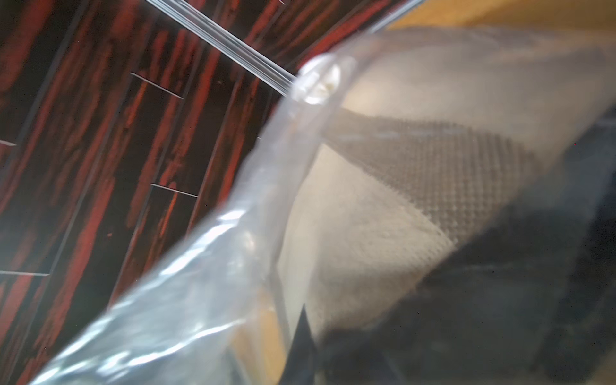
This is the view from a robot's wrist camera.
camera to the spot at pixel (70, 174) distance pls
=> 0.479 m
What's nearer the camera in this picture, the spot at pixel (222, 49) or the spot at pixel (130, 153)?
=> The spot at pixel (130, 153)
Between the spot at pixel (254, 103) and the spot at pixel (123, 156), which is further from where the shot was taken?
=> The spot at pixel (254, 103)
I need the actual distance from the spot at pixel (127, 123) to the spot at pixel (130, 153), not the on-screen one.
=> 0.071 m
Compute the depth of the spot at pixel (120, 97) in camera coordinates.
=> 0.523 m
